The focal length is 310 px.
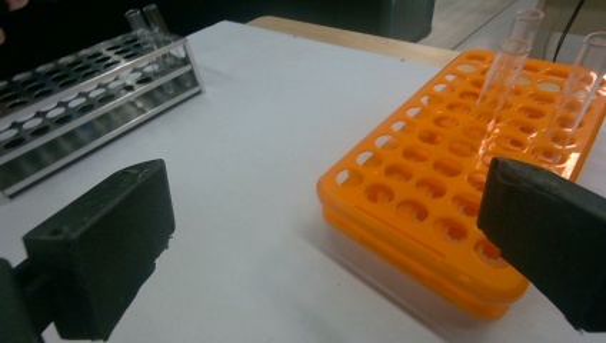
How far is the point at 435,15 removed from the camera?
2.351m

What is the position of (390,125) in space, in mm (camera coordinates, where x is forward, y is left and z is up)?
(238, -68, 36)

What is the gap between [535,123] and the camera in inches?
8.66

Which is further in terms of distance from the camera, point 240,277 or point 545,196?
point 240,277

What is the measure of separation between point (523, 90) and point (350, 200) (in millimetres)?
183

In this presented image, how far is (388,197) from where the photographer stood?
191 mm

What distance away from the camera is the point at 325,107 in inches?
14.00

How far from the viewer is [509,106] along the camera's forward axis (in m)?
0.242

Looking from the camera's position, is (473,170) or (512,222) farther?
(473,170)

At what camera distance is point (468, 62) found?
297 mm

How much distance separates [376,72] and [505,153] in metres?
0.233

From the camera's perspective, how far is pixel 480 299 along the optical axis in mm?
151

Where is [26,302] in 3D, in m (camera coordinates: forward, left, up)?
(0.049, 0.044, -0.021)

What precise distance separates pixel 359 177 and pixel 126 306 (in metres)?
0.159

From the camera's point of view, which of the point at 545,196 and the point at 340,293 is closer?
the point at 545,196

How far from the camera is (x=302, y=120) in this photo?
0.342 m

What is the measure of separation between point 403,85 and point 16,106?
1.321 feet
